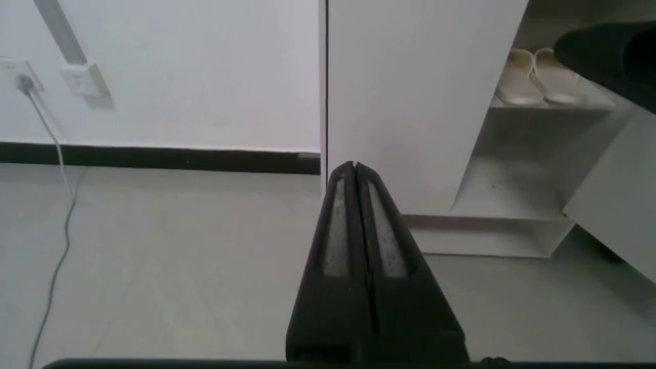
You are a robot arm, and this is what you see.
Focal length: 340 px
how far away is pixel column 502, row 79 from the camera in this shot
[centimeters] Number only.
58.4
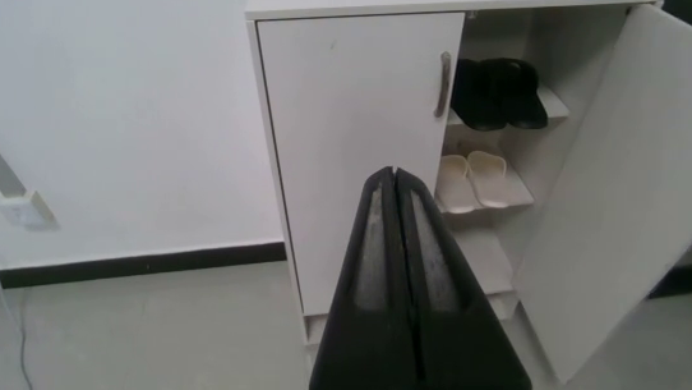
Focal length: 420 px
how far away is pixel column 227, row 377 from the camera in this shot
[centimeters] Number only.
92.3
